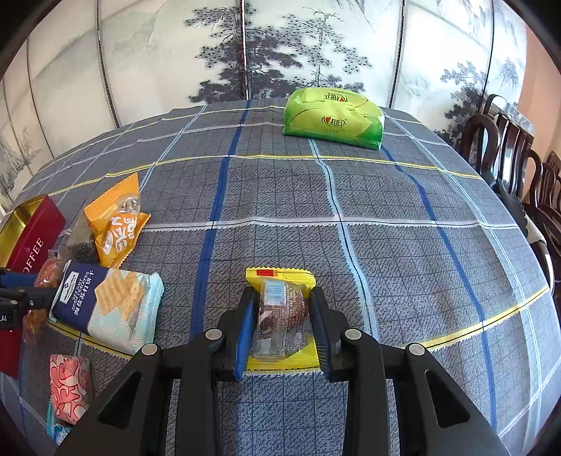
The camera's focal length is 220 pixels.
The green tissue pack at x=333, y=118 — depth, in inches? A rough figure will do.
9

what depth is the brown cake at x=280, y=312 at
Report lengths in inches. A rough figure will do.
4

nearer the camera? the point at x=349, y=371 or the point at x=406, y=188
point at x=349, y=371

please estimate depth for the point at x=229, y=396
Report lengths in inches. A rough figure will do.
4

From this vantage point, how far off is the point at x=350, y=115, in inches? A rough figure will do.
9

Depth reading at the point at x=385, y=121, in inches? A rough figure will do.
14

Give an estimate of the distance between the point at x=321, y=226 and the brown cake at x=280, y=312. Report lengths in inches. A rough figure will do.
3

